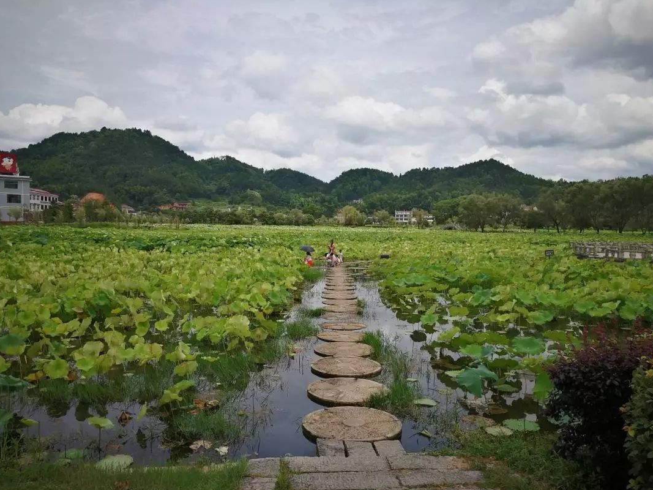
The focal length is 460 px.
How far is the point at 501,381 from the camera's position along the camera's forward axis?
4.16 m

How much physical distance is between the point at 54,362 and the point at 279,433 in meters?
1.85

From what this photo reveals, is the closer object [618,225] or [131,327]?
[131,327]

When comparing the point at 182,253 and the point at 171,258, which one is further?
the point at 182,253

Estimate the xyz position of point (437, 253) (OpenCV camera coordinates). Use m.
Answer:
(3.95, 0.30, 16.36)

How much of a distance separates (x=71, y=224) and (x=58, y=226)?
5571 mm

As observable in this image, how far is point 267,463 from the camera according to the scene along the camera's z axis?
2.62 m

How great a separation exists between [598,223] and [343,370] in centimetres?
5221

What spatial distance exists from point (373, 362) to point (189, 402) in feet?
6.16

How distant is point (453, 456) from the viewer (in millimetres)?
2770

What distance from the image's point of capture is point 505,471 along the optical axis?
252cm

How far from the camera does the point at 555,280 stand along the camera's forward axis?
340 inches

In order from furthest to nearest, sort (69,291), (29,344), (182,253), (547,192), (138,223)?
(547,192)
(138,223)
(182,253)
(69,291)
(29,344)

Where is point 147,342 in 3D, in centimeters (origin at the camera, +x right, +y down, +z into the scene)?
(-217, 117, 557)

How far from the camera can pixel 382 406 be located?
364cm

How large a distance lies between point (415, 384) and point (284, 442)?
5.00ft

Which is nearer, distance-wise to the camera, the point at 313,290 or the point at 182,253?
the point at 313,290

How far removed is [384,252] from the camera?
1819 cm

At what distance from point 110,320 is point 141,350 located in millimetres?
1247

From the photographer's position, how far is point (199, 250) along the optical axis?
1579 centimetres

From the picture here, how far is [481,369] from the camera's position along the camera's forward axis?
12.1 feet

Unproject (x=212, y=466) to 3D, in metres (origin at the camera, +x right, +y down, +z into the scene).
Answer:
(-0.64, 1.24, 2.58)

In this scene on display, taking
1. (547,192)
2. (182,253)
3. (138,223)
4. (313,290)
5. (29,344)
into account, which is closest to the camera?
(29,344)
